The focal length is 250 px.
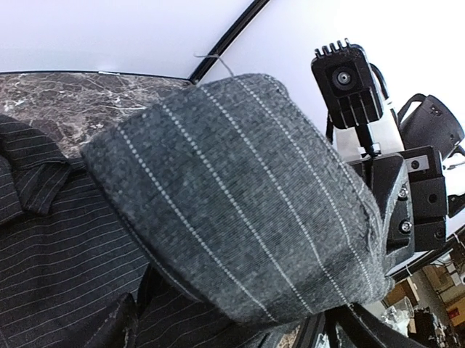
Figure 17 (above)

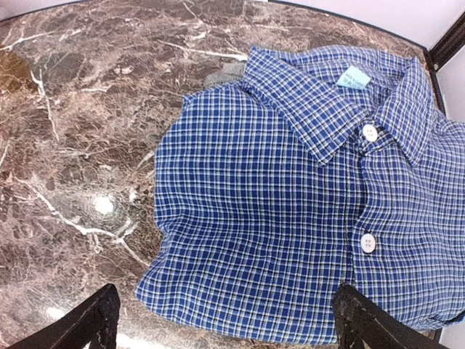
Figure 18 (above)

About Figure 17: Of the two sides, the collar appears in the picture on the left.
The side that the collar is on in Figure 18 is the right.
